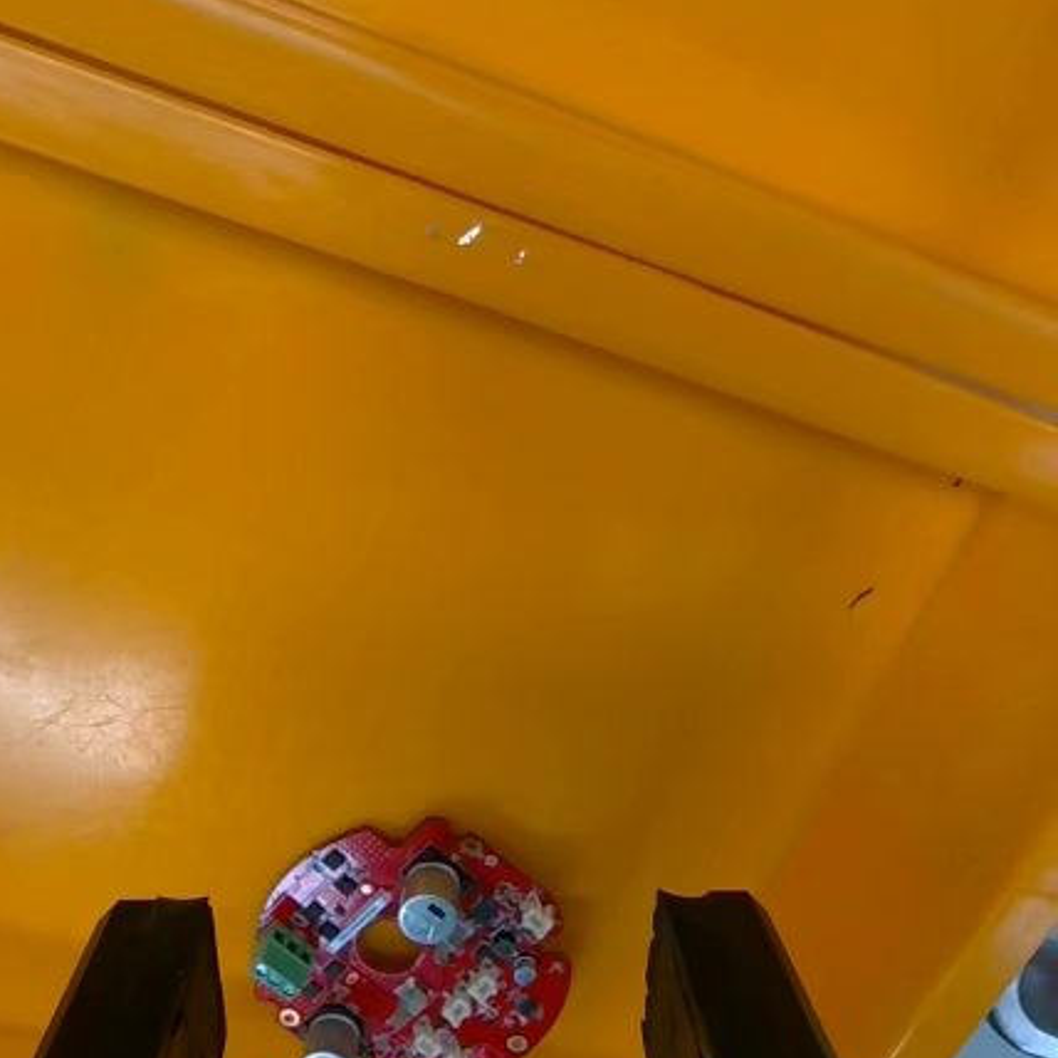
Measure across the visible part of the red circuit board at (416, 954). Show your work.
True size ≈ 9.3 cm
Edge pixels: (290, 870), (543, 1039)
Apparent size = √((543 - 290)² + (1039 - 870)²) = 304 px
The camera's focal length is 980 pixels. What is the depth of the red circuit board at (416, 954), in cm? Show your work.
Depth = focal length · true size / apparent size = 980 · 9.3 / 304 = 30.0 cm
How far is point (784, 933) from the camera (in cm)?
27.4
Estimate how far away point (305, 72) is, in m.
0.148
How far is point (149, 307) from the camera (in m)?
0.223
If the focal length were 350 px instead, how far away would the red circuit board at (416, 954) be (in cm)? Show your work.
Depth = focal length · true size / apparent size = 350 · 9.3 / 304 = 10.7 cm
